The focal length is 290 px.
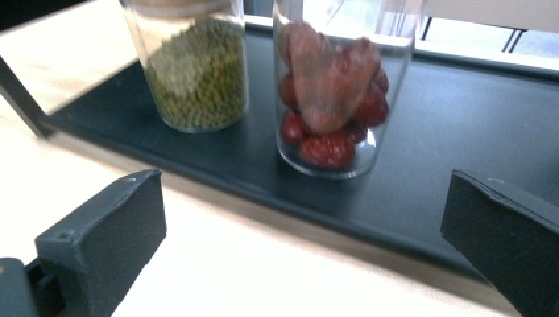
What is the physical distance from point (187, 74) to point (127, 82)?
0.331ft

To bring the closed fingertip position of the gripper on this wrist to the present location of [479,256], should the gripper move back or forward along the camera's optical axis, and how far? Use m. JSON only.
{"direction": "back", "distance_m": 0.035}

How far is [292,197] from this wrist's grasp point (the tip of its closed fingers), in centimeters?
3.7

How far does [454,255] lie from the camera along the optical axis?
123 millimetres

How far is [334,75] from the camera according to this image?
117 millimetres

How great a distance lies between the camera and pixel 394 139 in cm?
17.9

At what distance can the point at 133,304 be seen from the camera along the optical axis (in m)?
0.121

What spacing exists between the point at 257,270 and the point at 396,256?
0.065m

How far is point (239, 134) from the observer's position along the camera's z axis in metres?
0.184

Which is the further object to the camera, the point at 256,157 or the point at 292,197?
the point at 256,157

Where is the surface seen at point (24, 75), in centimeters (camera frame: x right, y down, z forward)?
(-23.1, -7.4, 25.8)

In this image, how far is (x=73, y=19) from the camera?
35.7 cm

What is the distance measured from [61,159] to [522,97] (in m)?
0.324

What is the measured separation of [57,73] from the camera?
26.1cm

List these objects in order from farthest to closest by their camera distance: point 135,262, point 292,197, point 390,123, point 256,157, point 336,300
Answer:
point 390,123
point 256,157
point 292,197
point 336,300
point 135,262

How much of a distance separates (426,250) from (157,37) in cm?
16.4

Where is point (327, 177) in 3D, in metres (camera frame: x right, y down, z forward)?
(0.027, 0.011, 0.158)

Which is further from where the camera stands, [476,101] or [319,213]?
[476,101]

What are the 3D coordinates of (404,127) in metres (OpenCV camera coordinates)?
(0.082, -0.020, 0.187)

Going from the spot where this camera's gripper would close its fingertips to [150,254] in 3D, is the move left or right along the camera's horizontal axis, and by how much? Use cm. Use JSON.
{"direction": "left", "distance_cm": 4.5}

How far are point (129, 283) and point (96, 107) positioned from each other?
0.583 feet

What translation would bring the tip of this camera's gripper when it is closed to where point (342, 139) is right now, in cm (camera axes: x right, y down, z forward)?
(2.3, -1.6, 3.2)

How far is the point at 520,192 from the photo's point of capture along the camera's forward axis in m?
0.073

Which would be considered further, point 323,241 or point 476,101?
point 476,101

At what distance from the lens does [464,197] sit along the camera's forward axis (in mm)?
81

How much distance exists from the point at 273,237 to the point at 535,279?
0.328 ft

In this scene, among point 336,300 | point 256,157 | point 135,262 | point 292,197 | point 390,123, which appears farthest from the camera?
point 390,123
